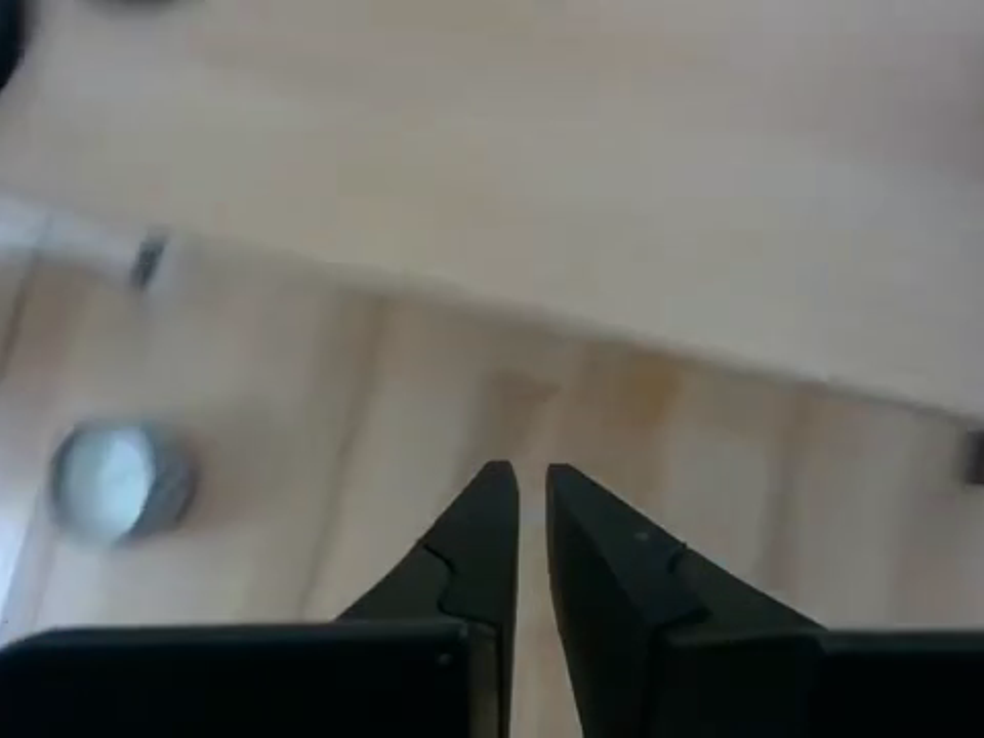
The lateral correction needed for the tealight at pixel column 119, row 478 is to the left.
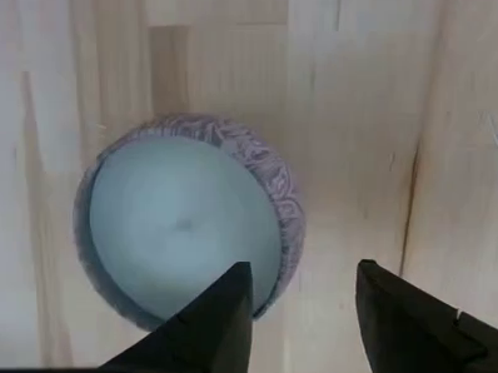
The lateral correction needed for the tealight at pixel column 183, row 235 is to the left.
